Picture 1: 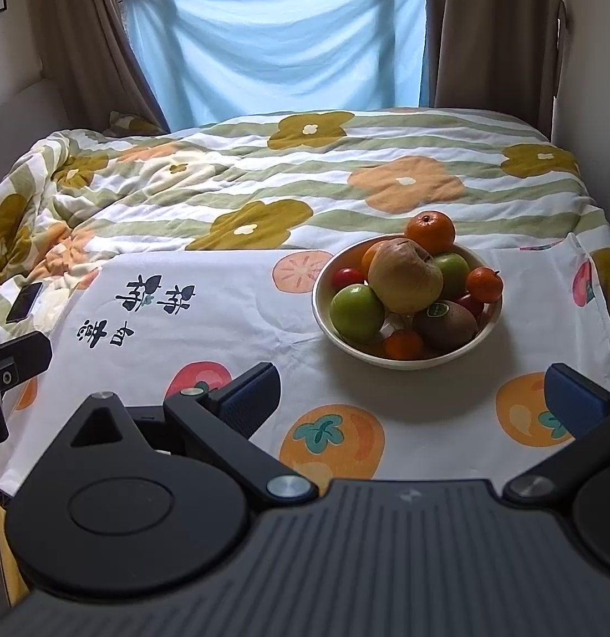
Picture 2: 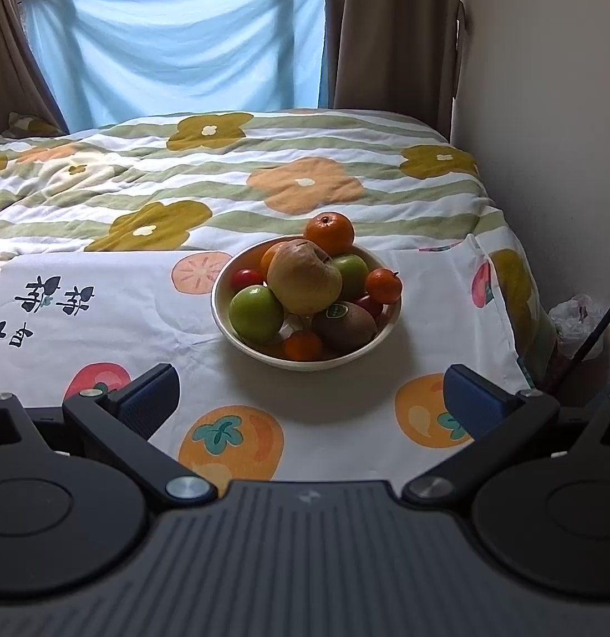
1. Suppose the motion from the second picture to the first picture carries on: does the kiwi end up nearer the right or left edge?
Right
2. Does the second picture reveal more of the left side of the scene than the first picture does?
No
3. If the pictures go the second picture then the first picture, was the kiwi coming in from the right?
No
